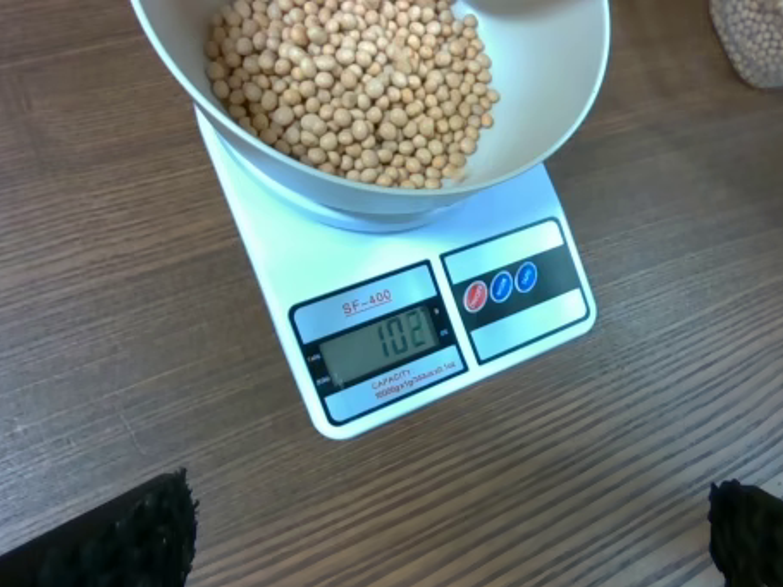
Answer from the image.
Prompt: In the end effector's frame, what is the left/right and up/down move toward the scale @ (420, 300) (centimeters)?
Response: 2.1 to the left; 3.7 down

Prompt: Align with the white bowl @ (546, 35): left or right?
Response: right

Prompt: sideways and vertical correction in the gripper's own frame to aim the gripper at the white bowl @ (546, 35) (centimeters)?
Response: 3.5 to the right; 7.4 up

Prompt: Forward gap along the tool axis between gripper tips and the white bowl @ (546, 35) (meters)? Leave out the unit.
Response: 0.200

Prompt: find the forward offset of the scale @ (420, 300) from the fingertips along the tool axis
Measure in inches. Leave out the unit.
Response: 6.4

